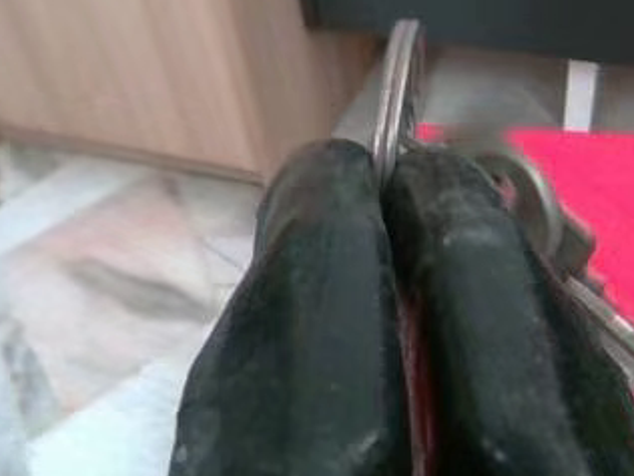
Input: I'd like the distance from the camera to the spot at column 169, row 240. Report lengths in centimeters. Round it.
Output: Maybe 117 cm.
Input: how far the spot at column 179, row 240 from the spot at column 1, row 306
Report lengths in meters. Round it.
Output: That's roughly 0.26 m.
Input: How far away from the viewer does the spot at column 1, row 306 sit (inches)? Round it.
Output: I'd estimate 45 in.
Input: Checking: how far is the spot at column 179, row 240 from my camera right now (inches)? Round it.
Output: Around 46 in.
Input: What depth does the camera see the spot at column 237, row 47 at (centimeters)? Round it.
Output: The depth is 95 cm.
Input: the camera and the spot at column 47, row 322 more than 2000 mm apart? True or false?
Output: false
